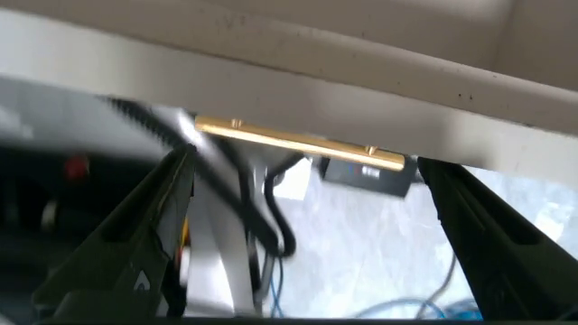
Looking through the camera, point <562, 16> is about 20 centimetres away.
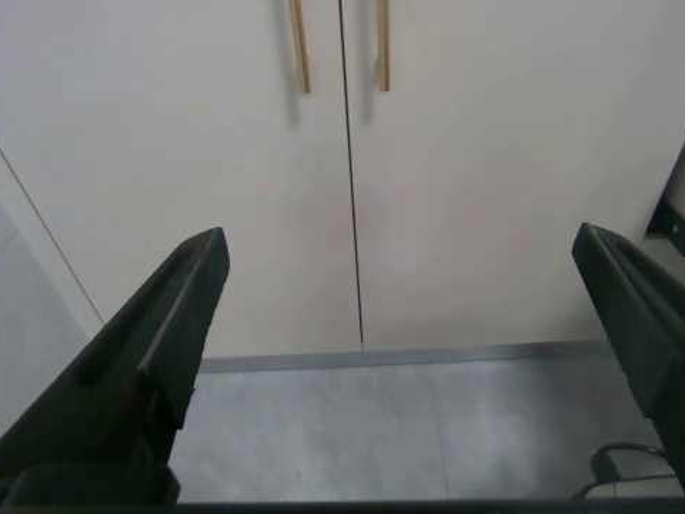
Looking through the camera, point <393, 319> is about 77 centimetres away.
